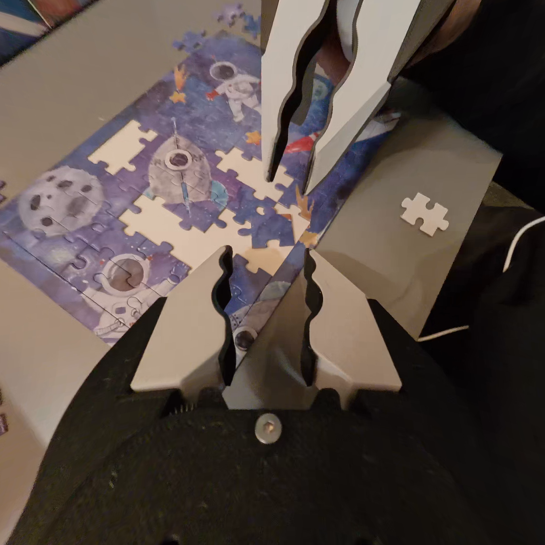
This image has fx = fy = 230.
### What distance is point x=519, y=430 from the camera at? Reply in plain English.
The camera is 10.4 centimeters from point x=519, y=430.

### How far away from the viewer does point x=314, y=46 sit? Reply in plain English.
It's about 12.6 centimeters away.

### In three-dimensional space, how far apart are point x=392, y=90 and point x=457, y=407? Reply in plain English.
My estimate is 28.5 centimeters.

